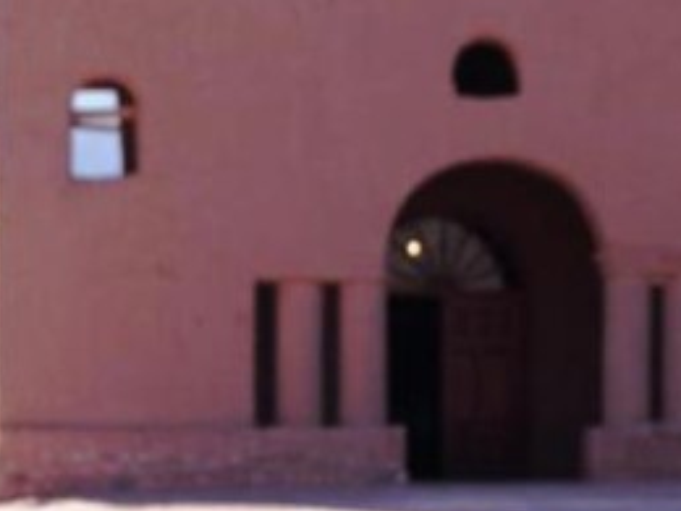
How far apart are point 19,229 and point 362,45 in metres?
3.72

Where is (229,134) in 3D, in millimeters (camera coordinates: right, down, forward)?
(-1059, -1150, 30606)

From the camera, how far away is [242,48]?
30661 millimetres

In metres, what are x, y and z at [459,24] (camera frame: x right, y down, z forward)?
(1.15, -2.23, 30.89)

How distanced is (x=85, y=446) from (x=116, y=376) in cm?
73

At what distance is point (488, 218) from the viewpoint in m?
33.9

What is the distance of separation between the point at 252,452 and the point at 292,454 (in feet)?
1.22

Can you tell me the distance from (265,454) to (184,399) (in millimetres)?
947

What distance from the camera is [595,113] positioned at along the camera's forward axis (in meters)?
31.0

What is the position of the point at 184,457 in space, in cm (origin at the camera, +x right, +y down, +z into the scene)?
(-147, 191, 3038)

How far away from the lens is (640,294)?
3120cm

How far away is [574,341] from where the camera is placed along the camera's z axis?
33.7 metres

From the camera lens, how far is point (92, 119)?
3311 centimetres

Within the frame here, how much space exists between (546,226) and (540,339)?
3.93 ft

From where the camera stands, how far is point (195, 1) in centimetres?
3068

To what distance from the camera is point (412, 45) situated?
101 ft

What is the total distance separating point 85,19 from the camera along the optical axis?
3070 cm

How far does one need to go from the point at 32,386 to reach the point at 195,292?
1782mm
